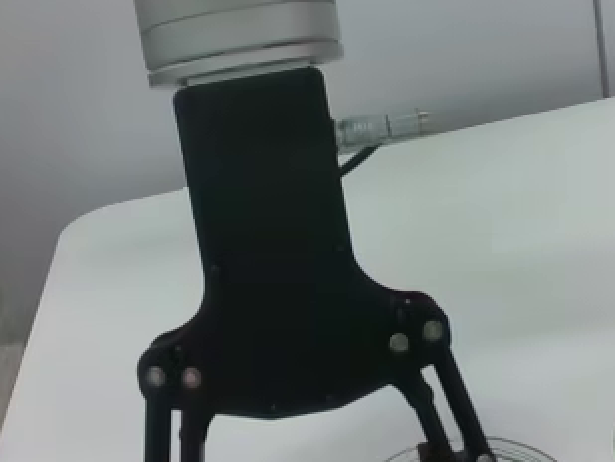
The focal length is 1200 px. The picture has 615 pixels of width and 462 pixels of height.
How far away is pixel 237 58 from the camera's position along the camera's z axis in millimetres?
299

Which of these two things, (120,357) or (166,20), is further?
(120,357)

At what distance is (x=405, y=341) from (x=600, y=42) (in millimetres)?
431

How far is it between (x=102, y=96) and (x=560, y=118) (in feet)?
0.872

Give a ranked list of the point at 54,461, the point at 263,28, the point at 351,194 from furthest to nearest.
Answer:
the point at 351,194 → the point at 54,461 → the point at 263,28

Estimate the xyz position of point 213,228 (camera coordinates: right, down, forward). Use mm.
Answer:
(-24, -1, 311)

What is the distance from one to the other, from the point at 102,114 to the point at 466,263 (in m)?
0.261

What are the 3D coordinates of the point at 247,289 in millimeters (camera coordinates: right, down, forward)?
(-16, 15, 315)

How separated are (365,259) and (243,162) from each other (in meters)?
0.287

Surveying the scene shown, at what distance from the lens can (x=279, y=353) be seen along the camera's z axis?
1.049 ft

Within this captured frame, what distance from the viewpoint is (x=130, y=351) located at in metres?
0.563

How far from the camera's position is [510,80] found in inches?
28.06

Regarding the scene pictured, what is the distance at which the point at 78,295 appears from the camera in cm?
62.0

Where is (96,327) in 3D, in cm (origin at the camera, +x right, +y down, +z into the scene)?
(-10.2, 4.7, 58.8)

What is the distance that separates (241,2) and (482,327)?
0.259 meters

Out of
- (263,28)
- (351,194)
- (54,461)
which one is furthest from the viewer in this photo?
(351,194)

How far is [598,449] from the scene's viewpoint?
1.426 feet

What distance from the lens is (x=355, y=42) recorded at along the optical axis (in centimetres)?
69.9

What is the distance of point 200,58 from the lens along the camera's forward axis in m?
0.300

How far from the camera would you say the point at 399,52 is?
70.2cm

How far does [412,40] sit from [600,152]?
13.4 centimetres

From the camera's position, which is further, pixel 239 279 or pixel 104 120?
pixel 104 120

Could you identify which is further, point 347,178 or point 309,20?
point 347,178
